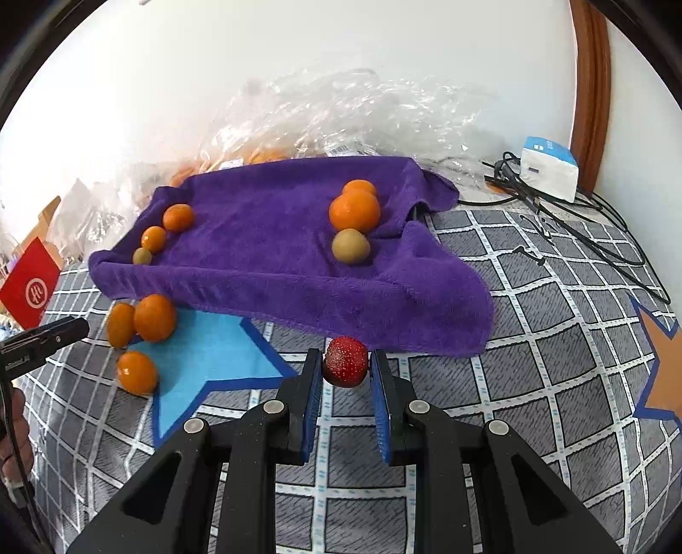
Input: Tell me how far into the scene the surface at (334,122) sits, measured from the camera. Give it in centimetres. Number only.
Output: 32.6
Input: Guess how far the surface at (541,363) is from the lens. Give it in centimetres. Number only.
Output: 12.1
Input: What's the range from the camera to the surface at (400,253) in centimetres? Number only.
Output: 16.4
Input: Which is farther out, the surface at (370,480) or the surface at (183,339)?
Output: surface at (183,339)
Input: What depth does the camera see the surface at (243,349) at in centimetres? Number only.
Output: 16.0
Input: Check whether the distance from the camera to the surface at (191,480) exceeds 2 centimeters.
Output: Yes.
